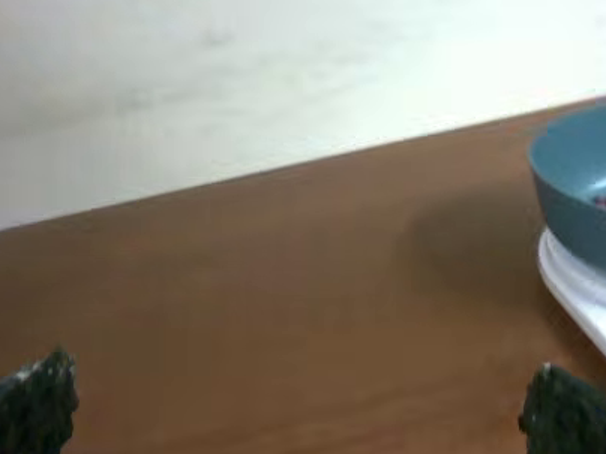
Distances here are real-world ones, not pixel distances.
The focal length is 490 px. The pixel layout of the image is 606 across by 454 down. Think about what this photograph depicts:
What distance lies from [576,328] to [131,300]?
363 millimetres

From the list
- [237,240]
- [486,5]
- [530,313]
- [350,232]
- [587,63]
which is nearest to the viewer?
[530,313]

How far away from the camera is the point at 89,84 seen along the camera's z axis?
571mm

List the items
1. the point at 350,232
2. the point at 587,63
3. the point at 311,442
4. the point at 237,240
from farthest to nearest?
the point at 587,63, the point at 237,240, the point at 350,232, the point at 311,442

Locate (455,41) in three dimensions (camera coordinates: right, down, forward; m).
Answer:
(0.182, -0.223, 0.574)

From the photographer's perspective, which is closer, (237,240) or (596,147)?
(596,147)

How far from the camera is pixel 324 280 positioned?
41.7 cm

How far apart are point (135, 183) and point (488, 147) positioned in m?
0.44

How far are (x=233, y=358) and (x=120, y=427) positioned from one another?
0.09 metres

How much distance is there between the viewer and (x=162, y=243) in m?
0.53

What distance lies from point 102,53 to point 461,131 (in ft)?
1.46

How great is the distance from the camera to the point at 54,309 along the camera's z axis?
465 mm

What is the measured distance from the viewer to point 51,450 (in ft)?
0.29

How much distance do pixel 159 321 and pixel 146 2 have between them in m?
0.35

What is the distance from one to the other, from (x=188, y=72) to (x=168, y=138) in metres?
0.09

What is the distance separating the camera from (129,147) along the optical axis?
614 millimetres

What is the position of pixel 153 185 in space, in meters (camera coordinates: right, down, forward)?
(-0.196, -0.055, 0.641)

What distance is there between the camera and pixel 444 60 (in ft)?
1.92

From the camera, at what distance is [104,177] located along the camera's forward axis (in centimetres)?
63.1

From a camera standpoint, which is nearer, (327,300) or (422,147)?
(327,300)

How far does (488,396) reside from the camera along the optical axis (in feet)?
0.95

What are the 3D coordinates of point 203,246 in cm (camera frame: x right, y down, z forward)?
(-10.3, 2.0, 50.5)

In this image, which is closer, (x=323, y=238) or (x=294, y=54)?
(x=323, y=238)
